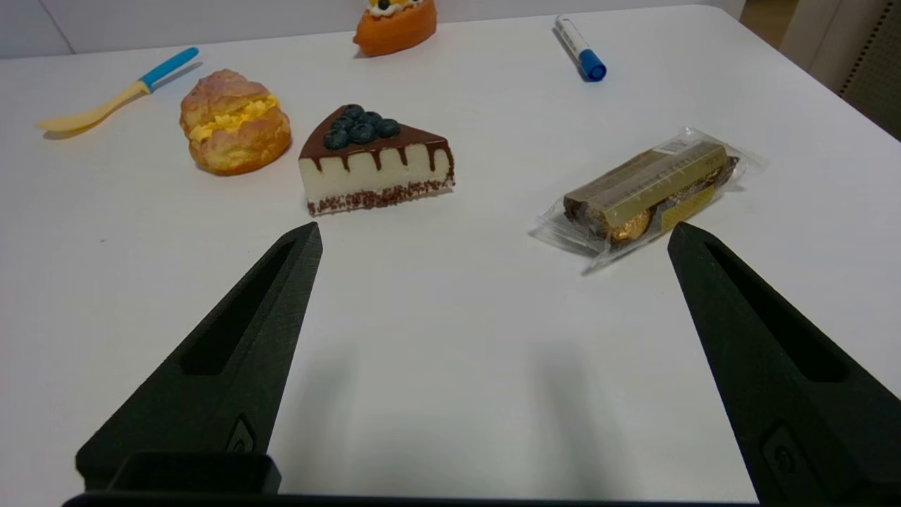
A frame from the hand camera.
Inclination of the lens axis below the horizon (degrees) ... 44
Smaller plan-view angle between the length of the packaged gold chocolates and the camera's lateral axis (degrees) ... 31
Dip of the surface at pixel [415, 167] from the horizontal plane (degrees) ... 90
